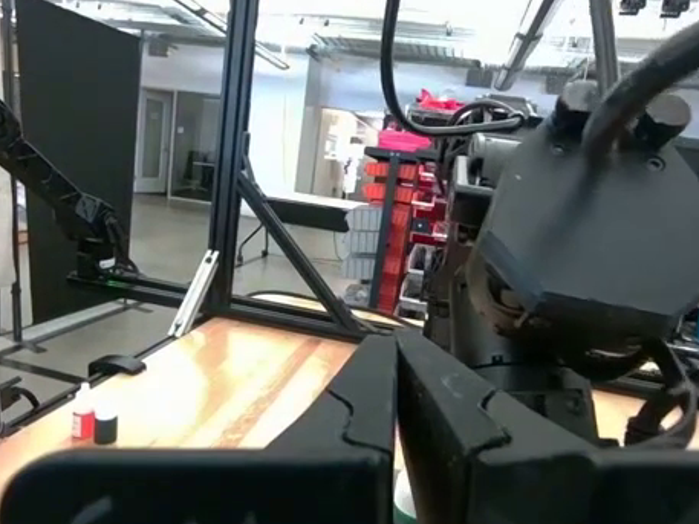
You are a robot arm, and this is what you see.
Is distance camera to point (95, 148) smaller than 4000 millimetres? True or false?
True.
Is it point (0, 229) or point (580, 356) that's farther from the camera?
Point (0, 229).
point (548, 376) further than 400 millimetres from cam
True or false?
False.
